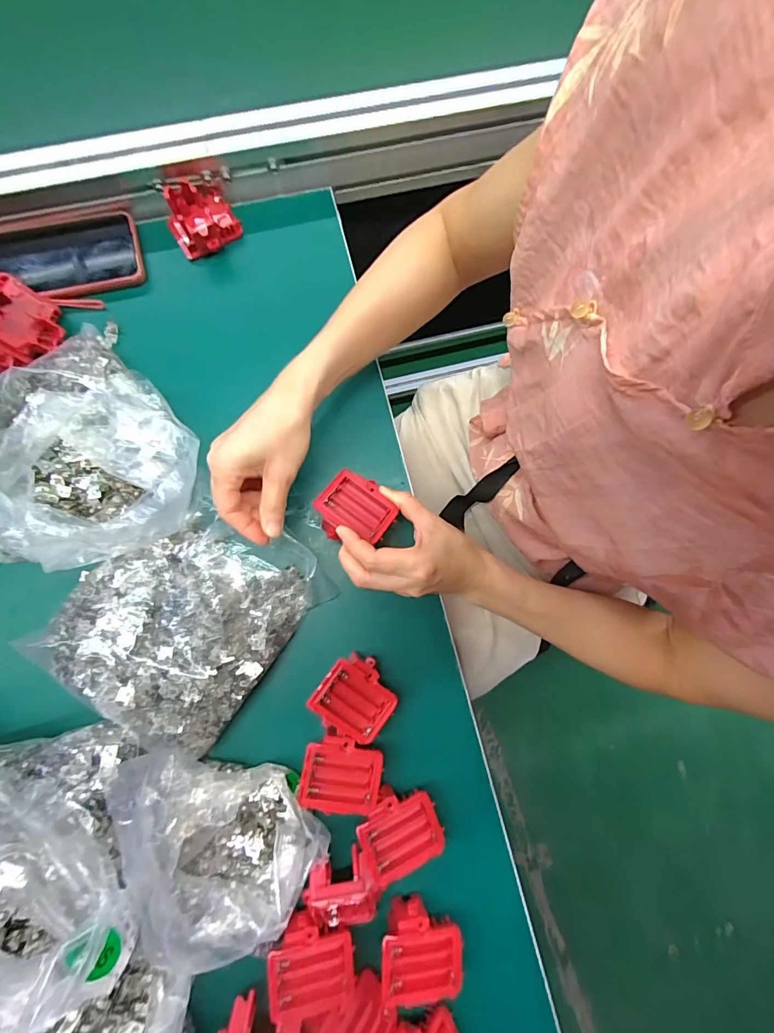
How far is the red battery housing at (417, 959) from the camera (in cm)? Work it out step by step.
Opposite edges: (415, 895), (415, 1008)
Real span ≈ 9.3 cm
Span in the image = 1008 − 895 = 113 px
Focal length ≈ 420 px
Depth = focal length × real span ÷ span in the image = 420 × 9.3 ÷ 113 = 34.6 cm
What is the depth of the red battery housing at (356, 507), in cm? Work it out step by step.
Opposite edges: (324, 489), (382, 539)
Real span ≈ 6.9 cm
Span in the image = √((382 − 324)² + (539 − 489)²) = 77 px
Depth = focal length × real span ÷ span in the image = 420 × 6.9 ÷ 77 = 37.6 cm
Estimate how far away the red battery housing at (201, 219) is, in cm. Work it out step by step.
Opposite edges: (174, 179), (217, 253)
Real span ≈ 8.8 cm
Span in the image = √((217 − 174)² + (253 − 179)²) = 86 px
Depth = focal length × real span ÷ span in the image = 420 × 8.8 ÷ 86 = 43.0 cm
